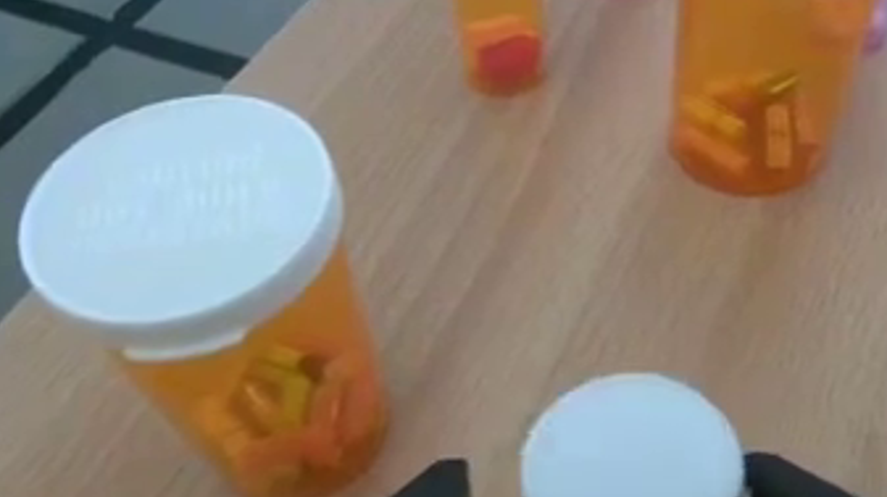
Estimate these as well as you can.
Operator: Tell me the width of the small orange bottle at (180,224) in the real world. (in cm) Leave out the unit.
Robot: 4.2
Operator: What is the distance between the camera and the small orange bottle at (180,224)? (in cm) Leave out the unit.
Robot: 12.1
Operator: How long does the small orange bottle at (180,224) measure from end to end? (in cm) Leave out the unit.
Robot: 7.2
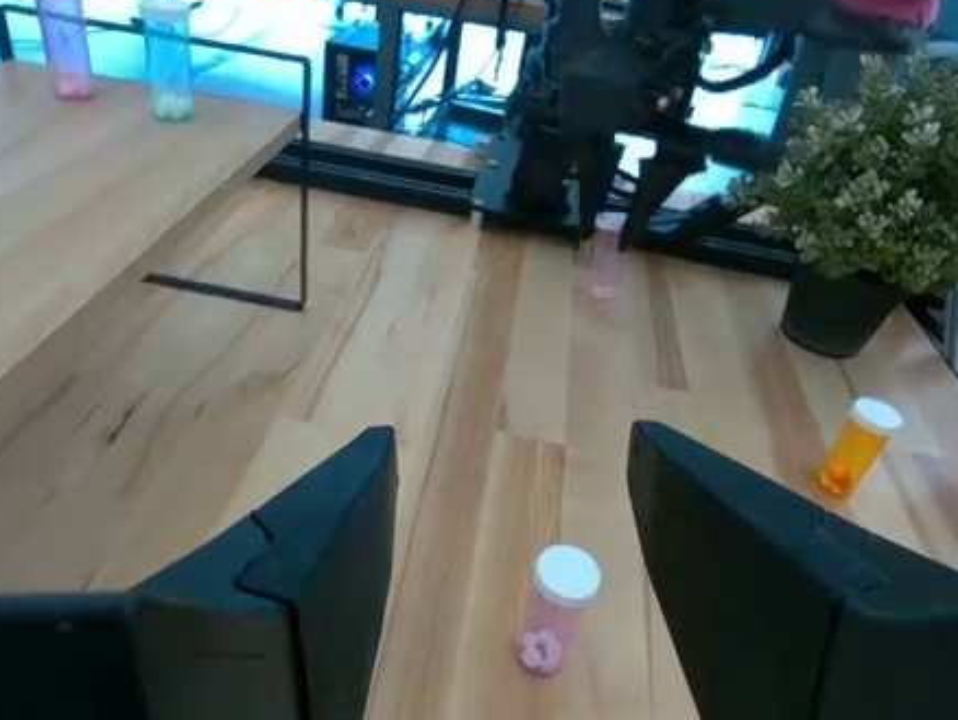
Operator: Tell me the width of the small pink bottle at (567,570) in the real world. (in cm) Leave out the unit.
Robot: 2.3
Operator: What is the distance between the camera and the small pink bottle at (567,570)? (in cm) Leave out the unit.
Robot: 28.9
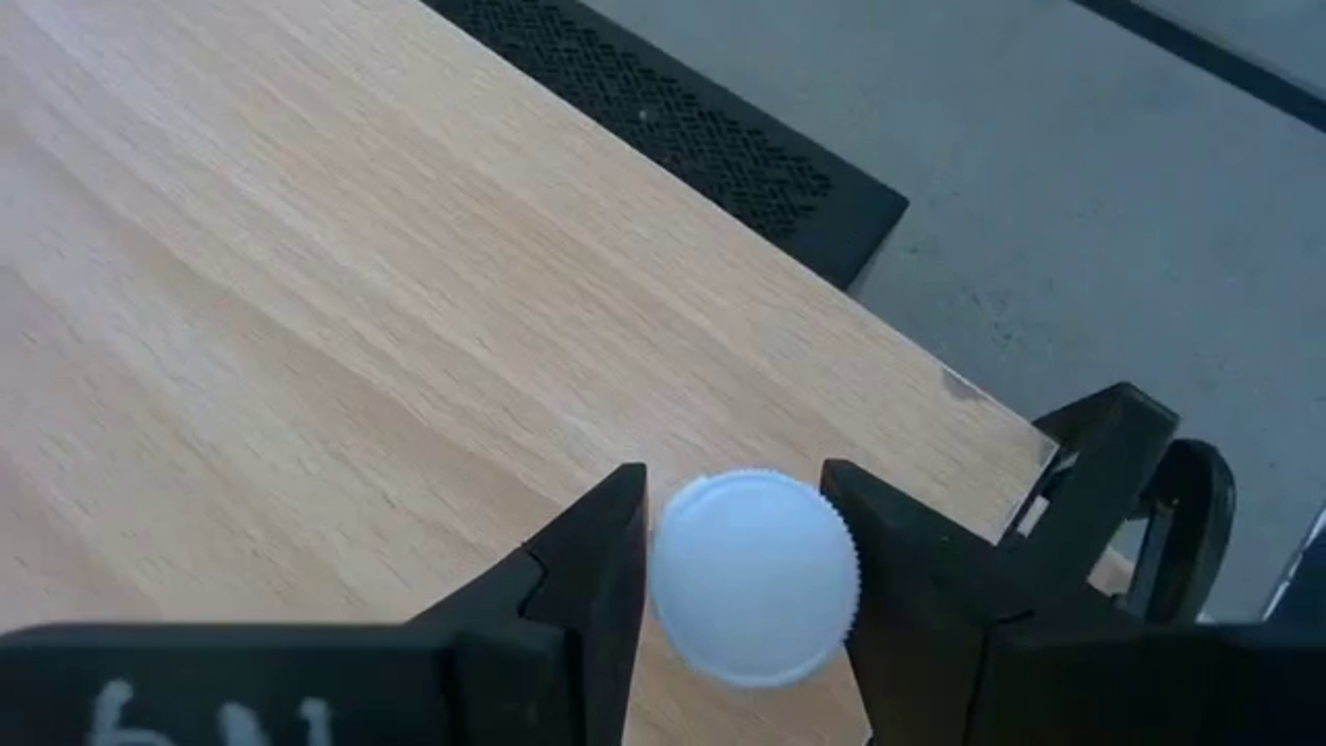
Operator: Tell me the width of the white cap at (753,562) in the real world. (in cm) Leave out the unit.
Robot: 2.6
Operator: What is the distance between the camera and the white cap at (753,562)? (in cm) Leave out the unit.
Robot: 8.1
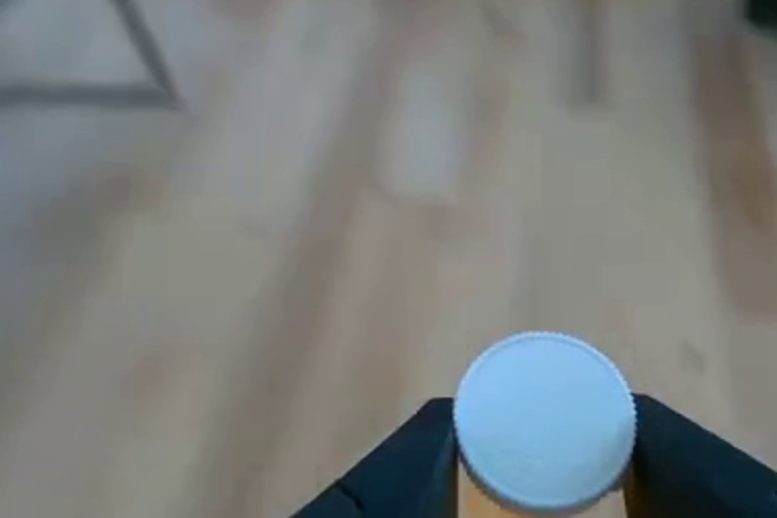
Operator: What is the distance between the camera and the white cap at (542,408)? (in cm) Leave out the unit.
Robot: 9.6
